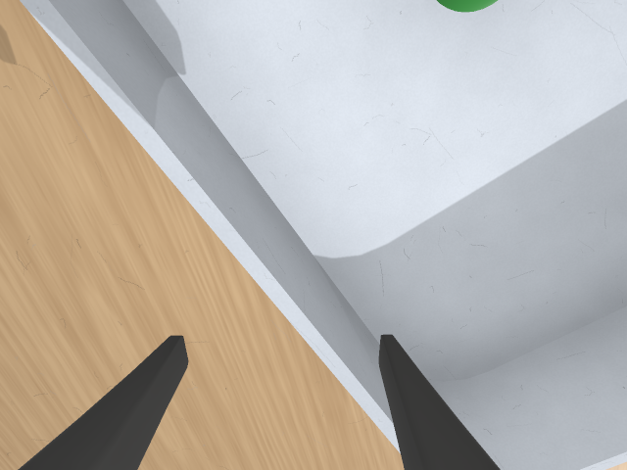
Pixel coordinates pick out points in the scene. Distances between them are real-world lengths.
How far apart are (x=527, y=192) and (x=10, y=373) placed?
27.7 centimetres

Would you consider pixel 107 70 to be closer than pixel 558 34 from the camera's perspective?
Yes

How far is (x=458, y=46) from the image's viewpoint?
11.1 cm

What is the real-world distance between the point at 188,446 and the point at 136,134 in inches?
7.57

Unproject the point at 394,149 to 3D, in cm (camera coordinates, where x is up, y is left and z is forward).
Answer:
(3.5, -3.3, 12.4)

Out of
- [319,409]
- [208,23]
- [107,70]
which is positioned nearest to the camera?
[107,70]

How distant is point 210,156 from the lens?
96mm

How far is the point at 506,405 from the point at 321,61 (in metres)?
0.170

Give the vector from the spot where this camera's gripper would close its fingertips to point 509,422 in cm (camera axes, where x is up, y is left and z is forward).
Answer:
(-5.0, -9.6, 4.8)

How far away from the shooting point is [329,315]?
0.363ft

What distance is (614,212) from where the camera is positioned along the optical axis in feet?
0.431

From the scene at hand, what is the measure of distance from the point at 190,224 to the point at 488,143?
131 millimetres

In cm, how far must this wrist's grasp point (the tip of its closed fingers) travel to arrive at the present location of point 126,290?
10.4

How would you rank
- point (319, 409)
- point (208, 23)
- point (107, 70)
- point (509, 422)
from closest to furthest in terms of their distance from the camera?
point (107, 70) < point (208, 23) < point (509, 422) < point (319, 409)

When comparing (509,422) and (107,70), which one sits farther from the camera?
(509,422)

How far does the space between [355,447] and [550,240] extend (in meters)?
0.158

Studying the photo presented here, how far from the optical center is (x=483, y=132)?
121mm

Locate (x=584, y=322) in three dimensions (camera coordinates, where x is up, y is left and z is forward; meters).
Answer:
(-0.043, -0.133, 0.150)

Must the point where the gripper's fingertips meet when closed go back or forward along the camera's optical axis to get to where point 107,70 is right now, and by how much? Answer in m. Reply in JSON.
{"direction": "back", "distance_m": 0.018}

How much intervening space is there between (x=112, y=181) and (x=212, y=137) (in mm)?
58

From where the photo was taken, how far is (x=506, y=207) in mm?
131

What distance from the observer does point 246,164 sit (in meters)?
0.126

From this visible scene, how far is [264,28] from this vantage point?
0.361 ft

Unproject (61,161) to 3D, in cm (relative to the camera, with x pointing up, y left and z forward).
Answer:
(3.1, 10.7, 12.9)

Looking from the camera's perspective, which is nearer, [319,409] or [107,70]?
[107,70]

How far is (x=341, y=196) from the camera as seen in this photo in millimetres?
130

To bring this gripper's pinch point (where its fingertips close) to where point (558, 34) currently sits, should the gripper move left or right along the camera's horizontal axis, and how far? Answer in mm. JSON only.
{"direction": "right", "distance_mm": 97}
